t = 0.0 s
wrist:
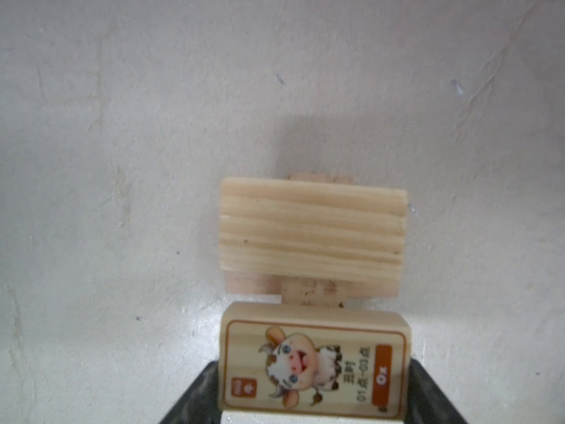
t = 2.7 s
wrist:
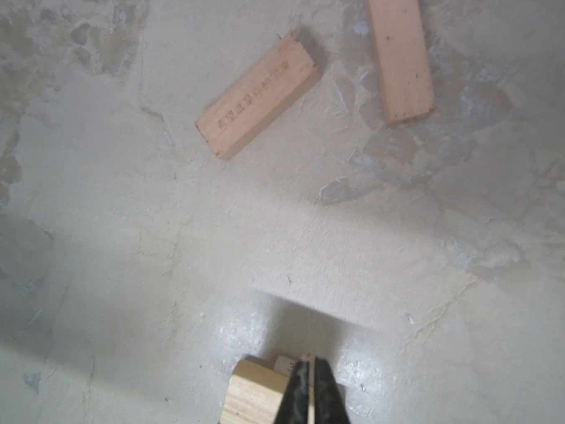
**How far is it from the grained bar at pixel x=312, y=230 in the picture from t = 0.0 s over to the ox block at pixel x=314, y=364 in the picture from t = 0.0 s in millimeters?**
Roughly 39 millimeters.

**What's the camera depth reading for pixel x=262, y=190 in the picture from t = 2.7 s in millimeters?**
Roughly 182 millimeters.

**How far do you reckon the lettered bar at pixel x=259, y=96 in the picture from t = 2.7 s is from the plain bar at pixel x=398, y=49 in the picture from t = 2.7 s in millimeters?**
Roughly 78 millimeters.

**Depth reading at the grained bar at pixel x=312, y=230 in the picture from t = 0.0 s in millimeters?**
Roughly 89 millimeters.

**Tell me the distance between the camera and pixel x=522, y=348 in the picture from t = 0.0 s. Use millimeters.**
Roughly 125 millimeters.

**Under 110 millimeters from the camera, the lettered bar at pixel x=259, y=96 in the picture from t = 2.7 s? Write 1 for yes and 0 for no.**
0

